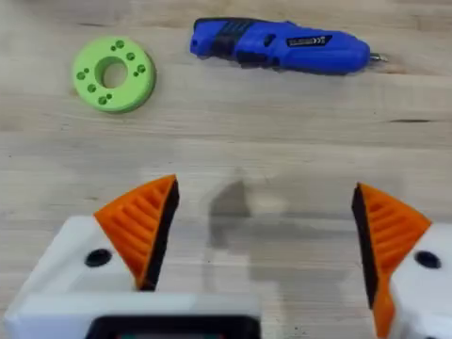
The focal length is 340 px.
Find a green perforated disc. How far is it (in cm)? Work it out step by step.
Pixel: (112, 50)
Endpoints: (72, 74), (154, 74)
Size in pixels = 154 - 72 = 82 px
Real size ~ 9.2 cm
Depth = focal length * real size / size in pixels = 340 * 9.2 / 82 = 38.1 cm
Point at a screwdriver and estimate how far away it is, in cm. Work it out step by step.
Pixel: (256, 42)
Endpoints: (192, 36), (383, 55)
Size in pixels = sqrt((383 - 192)**2 + (55 - 36)**2) = 192 px
Real size ~ 23.3 cm
Depth = focal length * real size / size in pixels = 340 * 23.3 / 192 = 41.3 cm
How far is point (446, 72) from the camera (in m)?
0.43
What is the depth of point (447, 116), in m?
0.42
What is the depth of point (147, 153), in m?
0.41
